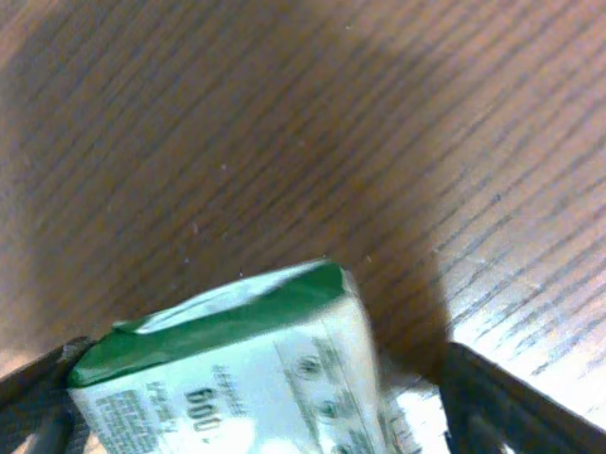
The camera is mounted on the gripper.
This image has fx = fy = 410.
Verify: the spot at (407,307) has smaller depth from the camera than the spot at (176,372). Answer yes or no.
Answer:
no
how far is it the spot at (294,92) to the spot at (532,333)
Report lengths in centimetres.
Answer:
7.8
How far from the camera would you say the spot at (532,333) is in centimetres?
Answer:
10.0
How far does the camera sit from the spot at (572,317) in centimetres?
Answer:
9.9
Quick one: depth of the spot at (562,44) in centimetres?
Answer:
8.7
